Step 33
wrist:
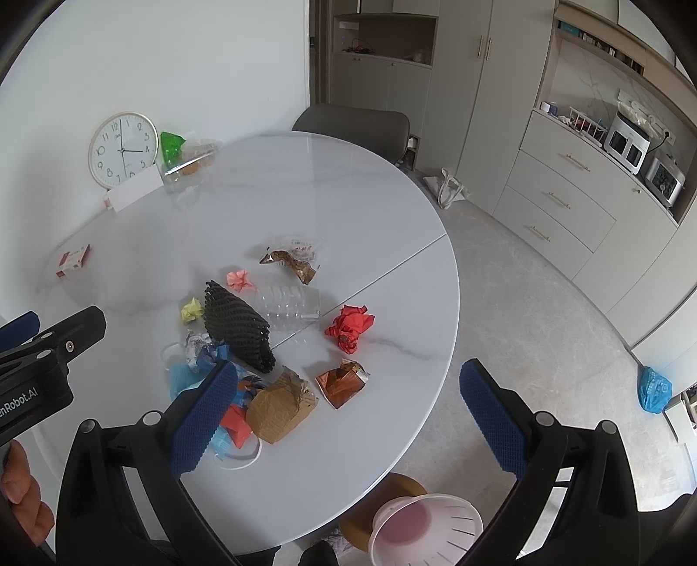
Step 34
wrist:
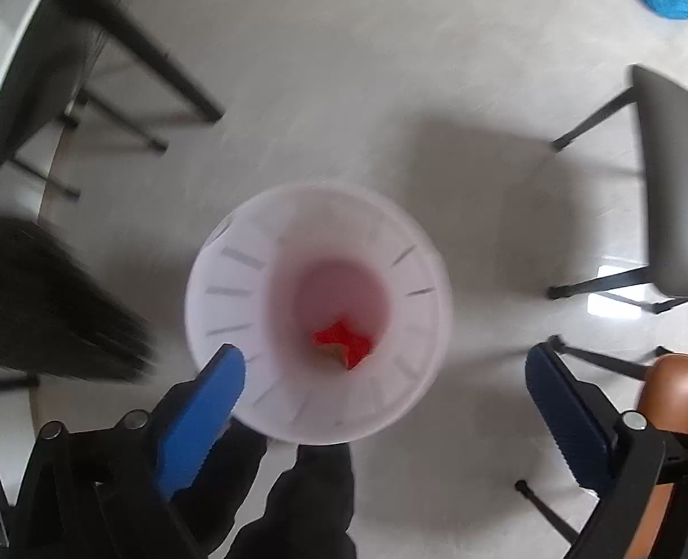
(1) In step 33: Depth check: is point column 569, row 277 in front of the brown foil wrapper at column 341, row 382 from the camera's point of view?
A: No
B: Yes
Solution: A
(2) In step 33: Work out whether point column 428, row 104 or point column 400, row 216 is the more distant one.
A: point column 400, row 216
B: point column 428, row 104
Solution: B
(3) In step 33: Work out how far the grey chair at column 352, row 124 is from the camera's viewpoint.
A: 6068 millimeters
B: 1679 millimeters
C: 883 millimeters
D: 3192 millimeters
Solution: C
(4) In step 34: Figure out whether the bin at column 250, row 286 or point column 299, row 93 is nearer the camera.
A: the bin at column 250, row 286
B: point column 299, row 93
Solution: A
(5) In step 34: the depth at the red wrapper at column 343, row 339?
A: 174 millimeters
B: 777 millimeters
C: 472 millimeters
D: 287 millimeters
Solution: C
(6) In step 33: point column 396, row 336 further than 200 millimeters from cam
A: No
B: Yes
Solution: B
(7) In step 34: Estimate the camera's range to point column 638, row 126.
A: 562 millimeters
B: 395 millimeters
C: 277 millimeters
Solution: B
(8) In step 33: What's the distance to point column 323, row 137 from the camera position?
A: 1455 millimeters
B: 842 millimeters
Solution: B
